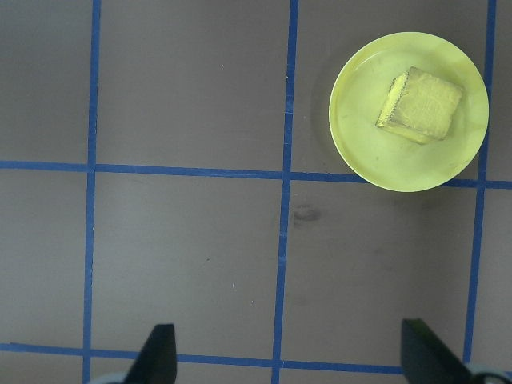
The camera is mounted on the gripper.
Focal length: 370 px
I'm wondering whether the yellow plate is less wide than 9.9 cm.

no

What's the spatial distance between the yellow plate near (360, 127) and the yellow block near (421, 103)? No need to be exact.

8 cm

The yellow block and the yellow plate: which one is nearer to the camera?

the yellow block

